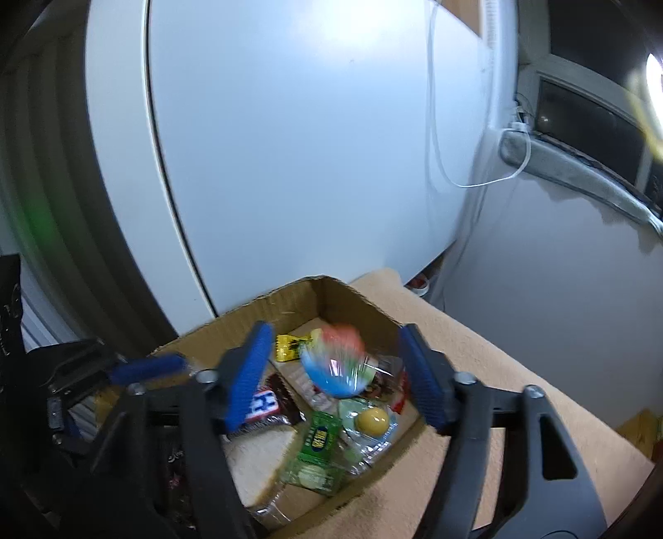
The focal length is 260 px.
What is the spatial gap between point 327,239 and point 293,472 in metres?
0.235

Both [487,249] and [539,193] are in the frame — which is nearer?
[539,193]

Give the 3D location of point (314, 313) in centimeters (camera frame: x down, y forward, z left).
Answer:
(5.6, 27.4, 2.1)

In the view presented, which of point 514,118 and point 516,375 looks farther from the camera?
point 514,118

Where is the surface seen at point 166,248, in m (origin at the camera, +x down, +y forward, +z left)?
(-0.009, 0.151, 0.117)

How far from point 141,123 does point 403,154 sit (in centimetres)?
29.4

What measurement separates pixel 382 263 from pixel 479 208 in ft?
1.206

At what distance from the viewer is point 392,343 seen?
0.206 m

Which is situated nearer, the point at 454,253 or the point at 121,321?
the point at 121,321

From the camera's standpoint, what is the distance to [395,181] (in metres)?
0.320

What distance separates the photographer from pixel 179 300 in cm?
17.5

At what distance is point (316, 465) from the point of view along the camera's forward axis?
154mm

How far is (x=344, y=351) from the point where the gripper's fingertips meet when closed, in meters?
0.079

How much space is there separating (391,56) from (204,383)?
312 millimetres

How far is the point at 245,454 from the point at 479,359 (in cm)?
24.1

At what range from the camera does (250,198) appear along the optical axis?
190 millimetres

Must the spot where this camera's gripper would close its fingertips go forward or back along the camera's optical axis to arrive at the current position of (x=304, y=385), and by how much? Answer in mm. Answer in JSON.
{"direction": "forward", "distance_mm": 85}

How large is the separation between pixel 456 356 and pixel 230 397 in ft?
0.799

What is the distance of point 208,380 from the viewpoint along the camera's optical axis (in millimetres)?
68

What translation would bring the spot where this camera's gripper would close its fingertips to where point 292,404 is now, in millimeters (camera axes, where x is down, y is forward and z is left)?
(63, 27, 29)

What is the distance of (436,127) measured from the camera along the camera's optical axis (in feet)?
1.066

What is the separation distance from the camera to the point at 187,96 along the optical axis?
114 mm

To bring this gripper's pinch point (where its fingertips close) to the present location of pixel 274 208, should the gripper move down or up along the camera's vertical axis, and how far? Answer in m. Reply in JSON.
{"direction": "up", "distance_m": 0.083}

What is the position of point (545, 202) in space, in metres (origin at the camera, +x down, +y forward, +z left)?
(-0.137, 0.427, -0.489)

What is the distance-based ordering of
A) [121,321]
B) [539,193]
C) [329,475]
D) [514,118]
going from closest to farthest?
[329,475], [121,321], [539,193], [514,118]

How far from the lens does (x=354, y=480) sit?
0.469 feet

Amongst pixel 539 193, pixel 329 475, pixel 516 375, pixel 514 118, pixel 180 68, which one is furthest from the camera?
pixel 514 118
